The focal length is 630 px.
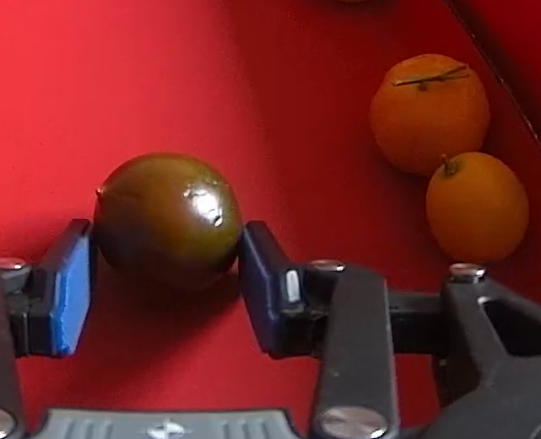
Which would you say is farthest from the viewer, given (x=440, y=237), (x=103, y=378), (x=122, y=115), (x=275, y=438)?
(x=122, y=115)

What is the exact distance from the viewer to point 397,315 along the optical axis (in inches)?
4.09

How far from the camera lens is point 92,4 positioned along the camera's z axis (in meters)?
0.233

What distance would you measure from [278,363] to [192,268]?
1.68 inches

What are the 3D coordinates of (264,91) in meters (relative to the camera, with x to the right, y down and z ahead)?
(-0.002, -0.045, 0.219)

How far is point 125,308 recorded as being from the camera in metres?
0.169

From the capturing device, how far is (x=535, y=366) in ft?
0.248

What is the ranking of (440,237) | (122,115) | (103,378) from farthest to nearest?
(122,115)
(440,237)
(103,378)

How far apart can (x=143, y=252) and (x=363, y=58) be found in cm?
13.3

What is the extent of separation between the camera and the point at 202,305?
173 millimetres

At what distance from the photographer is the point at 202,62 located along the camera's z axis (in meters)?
0.224

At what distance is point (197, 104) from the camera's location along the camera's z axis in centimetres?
21.2

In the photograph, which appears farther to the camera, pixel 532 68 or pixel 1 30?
pixel 1 30

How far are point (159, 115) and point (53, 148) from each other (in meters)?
0.037

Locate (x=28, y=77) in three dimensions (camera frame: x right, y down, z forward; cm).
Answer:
(-8.6, -4.9, 20.9)

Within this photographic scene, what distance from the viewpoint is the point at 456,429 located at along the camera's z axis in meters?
0.067

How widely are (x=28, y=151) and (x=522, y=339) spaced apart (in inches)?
6.29

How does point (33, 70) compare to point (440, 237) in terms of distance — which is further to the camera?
point (33, 70)

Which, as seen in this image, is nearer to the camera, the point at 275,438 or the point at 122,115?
the point at 275,438

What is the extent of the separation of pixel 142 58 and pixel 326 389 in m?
0.175

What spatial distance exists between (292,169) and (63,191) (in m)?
0.072

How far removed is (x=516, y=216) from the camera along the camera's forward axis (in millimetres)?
177

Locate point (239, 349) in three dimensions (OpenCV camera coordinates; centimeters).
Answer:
(-0.8, 3.5, 16.9)
